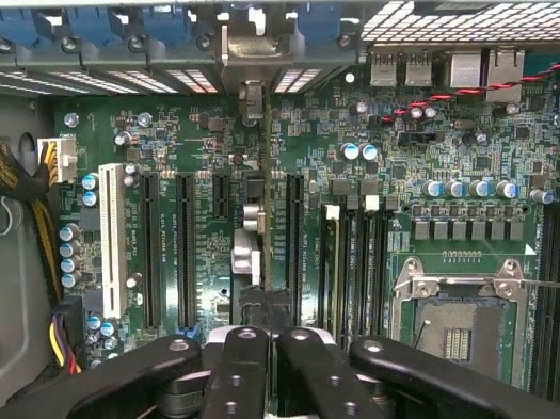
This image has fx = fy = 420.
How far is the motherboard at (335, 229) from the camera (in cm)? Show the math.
Actual size ≈ 27.4 cm
Opposite edges: (62, 224), (541, 234)
Apparent size = √((541 - 62)² + (234 - 224)²) = 479 px
Depth = focal length · actual size / apparent size = 420 · 27.4 / 479 = 24.0 cm
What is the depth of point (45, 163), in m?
0.20
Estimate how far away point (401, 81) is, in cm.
21.8
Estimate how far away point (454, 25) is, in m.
0.16
